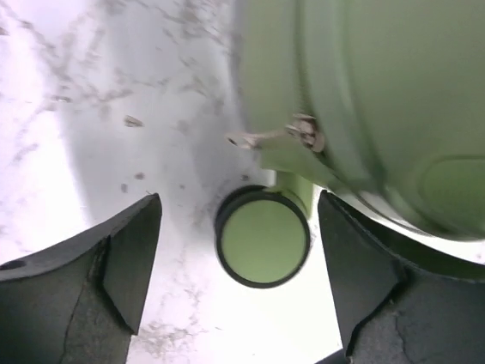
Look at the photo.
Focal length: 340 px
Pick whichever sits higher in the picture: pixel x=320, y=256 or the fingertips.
the fingertips

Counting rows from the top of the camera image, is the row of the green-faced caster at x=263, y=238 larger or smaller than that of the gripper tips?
larger

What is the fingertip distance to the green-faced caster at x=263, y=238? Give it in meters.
0.043 m

